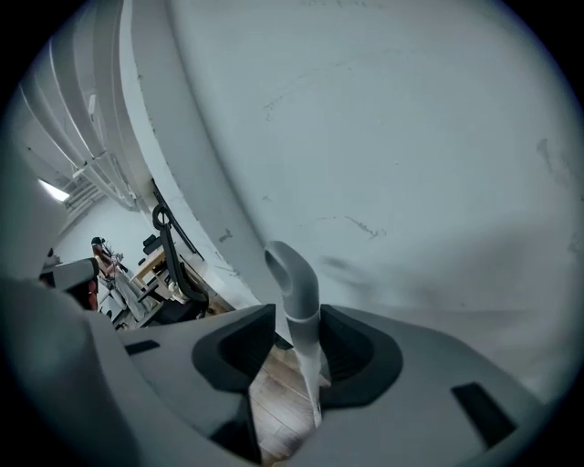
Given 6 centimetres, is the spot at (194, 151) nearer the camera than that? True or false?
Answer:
false
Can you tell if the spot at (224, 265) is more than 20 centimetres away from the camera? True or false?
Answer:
false
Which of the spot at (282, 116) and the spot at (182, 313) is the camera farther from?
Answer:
the spot at (182, 313)
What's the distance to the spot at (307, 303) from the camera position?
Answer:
9.2 centimetres
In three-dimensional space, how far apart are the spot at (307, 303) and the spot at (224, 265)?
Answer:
10.0 centimetres
